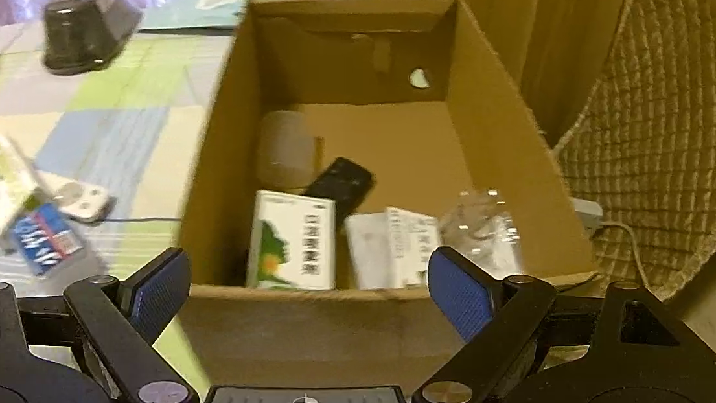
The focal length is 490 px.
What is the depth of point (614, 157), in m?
0.700
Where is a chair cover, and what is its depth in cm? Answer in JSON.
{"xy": [694, 105], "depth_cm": 51.5}
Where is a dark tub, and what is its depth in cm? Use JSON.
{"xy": [85, 26], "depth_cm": 60.1}
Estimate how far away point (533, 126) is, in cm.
28.0
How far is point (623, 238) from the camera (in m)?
0.660
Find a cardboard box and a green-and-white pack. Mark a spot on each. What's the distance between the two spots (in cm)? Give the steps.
Cardboard box: pixel (216, 155), depth ≈ 31.8 cm
Green-and-white pack: pixel (293, 247), depth ≈ 32.6 cm
Difference across the image ≈ 8.1 cm
Depth difference = 32.6 − 31.8 = 0.8 cm
Straight-line distance = √(difference across the image² + depth difference²) = √(8.1² + 0.8²) = 8.1 cm
